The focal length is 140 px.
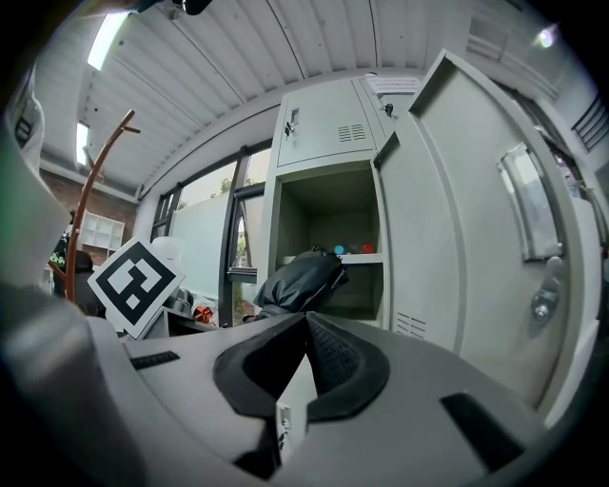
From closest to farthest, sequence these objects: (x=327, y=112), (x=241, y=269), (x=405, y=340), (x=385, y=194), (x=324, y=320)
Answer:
1. (x=405, y=340)
2. (x=324, y=320)
3. (x=385, y=194)
4. (x=327, y=112)
5. (x=241, y=269)

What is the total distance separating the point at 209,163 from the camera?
1750mm

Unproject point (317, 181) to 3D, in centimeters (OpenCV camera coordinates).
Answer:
(3.5, -18.8, 42.2)

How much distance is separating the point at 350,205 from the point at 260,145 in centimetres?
155.7

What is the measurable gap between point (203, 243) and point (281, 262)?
1.626 metres

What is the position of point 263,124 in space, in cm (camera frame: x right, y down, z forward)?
(-47.1, -129.7, 128.2)

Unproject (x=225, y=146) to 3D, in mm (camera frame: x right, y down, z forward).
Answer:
(-1040, -1239, 1527)

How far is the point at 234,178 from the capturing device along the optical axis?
4.607 feet

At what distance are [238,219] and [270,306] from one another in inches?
55.47

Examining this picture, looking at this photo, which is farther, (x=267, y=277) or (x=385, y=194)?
(x=267, y=277)

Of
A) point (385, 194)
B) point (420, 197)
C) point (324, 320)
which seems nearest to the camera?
point (324, 320)

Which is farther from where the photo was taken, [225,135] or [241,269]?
[225,135]

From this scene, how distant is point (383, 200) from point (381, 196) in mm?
13

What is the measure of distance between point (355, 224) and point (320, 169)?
39.9cm

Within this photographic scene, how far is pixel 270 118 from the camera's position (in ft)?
4.014

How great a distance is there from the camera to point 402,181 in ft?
0.675

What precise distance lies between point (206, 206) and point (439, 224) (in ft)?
7.057

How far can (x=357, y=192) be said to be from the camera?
478 millimetres

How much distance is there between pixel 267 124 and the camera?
1.283 metres

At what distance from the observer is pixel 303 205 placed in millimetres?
607

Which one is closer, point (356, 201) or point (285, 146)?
point (285, 146)

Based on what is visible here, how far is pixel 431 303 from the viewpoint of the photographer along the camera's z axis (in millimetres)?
135

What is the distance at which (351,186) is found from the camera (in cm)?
44.5
